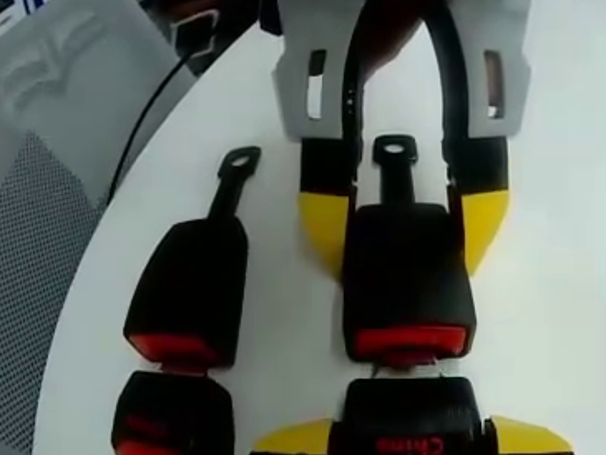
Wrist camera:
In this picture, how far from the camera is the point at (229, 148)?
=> 27.6 cm
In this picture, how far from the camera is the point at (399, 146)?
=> 21.8 cm
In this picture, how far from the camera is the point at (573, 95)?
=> 26.8 cm
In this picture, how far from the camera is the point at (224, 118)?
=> 31.3 cm
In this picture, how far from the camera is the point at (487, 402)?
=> 11.9 cm
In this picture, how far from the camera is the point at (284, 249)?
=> 19.5 cm
